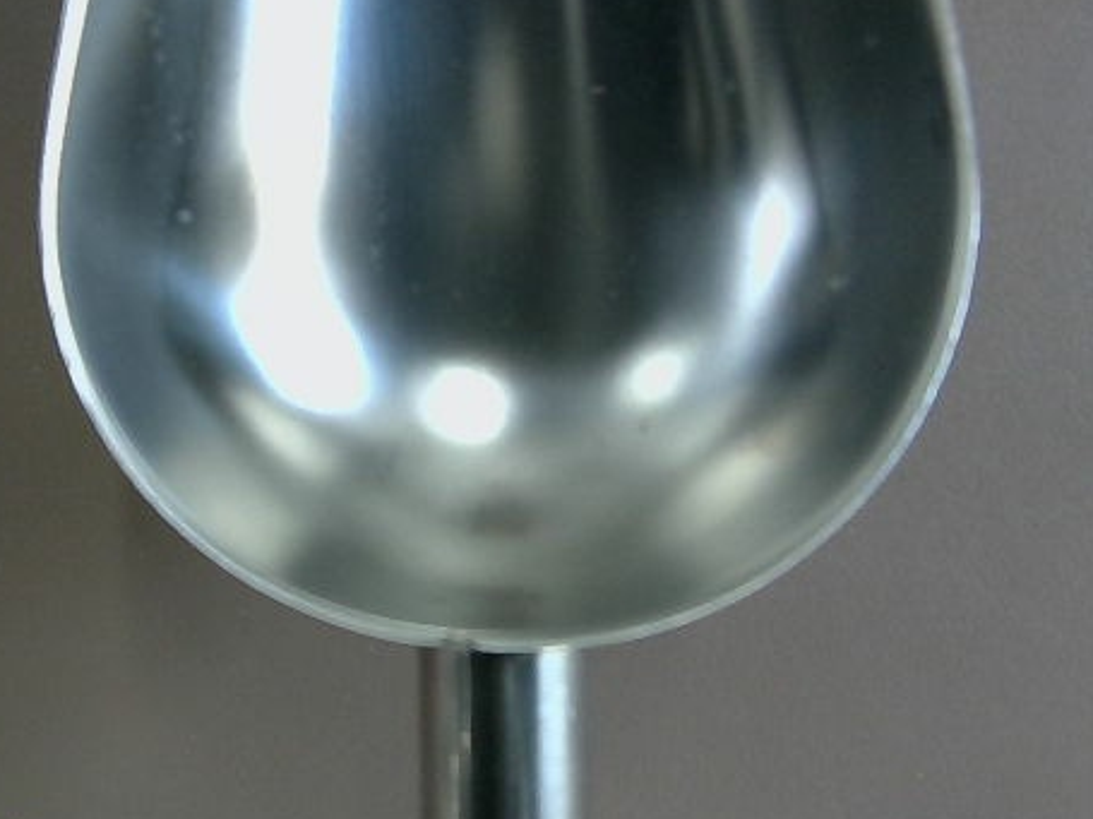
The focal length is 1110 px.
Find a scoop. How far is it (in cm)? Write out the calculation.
Pixel: (510, 186)
Edges: (87, 408), (926, 408)
Size in the image = 926 - 87 = 839 px
Actual size ≈ 11.0 cm
Depth = focal length * actual size / size in the image = 1110 * 11.0 / 839 = 14.6 cm
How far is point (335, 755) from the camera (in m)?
0.18
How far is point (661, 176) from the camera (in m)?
0.14
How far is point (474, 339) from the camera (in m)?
0.14
